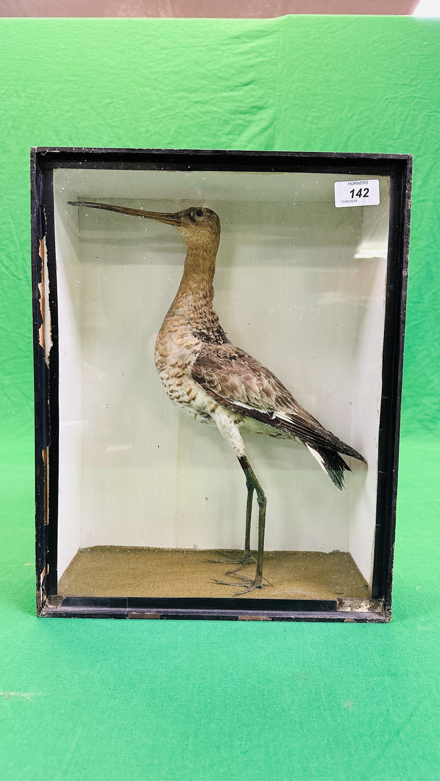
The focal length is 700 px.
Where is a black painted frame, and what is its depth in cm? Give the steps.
Location: (387, 401)
Endpoints: (210, 615), (230, 151)
Apparent span = √((230 - 210)² + (615 - 151)²) = 464 px
Actual span ≈ 40.0 cm
Depth = focal length · actual span / apparent span = 700 · 40.0 / 464 = 60.3 cm
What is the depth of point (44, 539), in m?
0.609
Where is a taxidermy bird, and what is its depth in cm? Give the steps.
Location: (228, 376)
Endpoints: (159, 213), (265, 582)
Apparent span = √((265 - 159)² + (582 - 213)²) = 384 px
Actual span ≈ 35.4 cm
Depth = focal length · actual span / apparent span = 700 · 35.4 / 384 = 64.5 cm
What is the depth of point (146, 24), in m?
0.824
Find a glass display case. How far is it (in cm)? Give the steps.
Location: (231, 383)
Endpoints: (211, 617), (223, 152)
Apparent span = √((223 - 211)² + (617 - 152)²) = 465 px
Actual span ≈ 43.7 cm
Depth = focal length · actual span / apparent span = 700 · 43.7 / 465 = 65.8 cm
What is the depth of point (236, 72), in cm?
83.2
